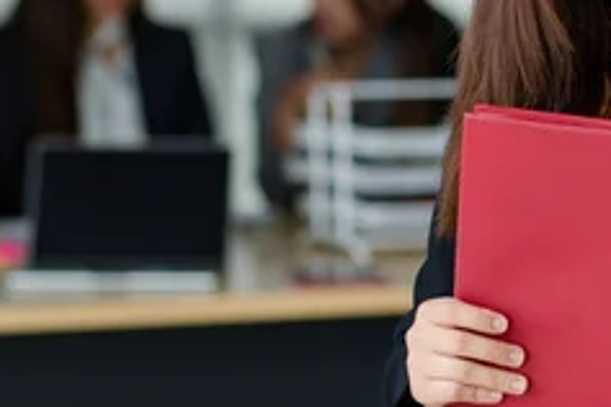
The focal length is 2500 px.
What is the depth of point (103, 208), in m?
3.955
